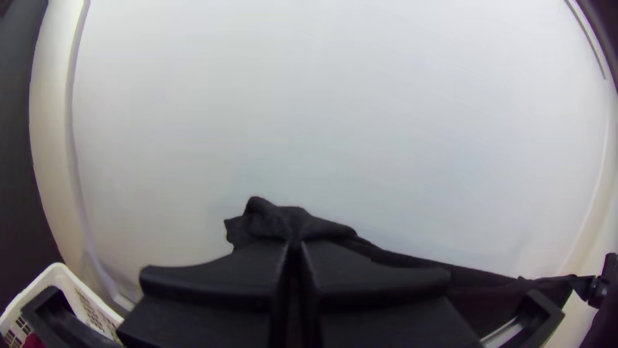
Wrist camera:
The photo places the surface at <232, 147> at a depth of 349 millimeters.
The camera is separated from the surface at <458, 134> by 288 millimeters.
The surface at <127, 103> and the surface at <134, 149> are 100 millimeters apart.
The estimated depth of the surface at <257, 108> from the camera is 322 millimeters.
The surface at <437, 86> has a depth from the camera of 269 millimeters.
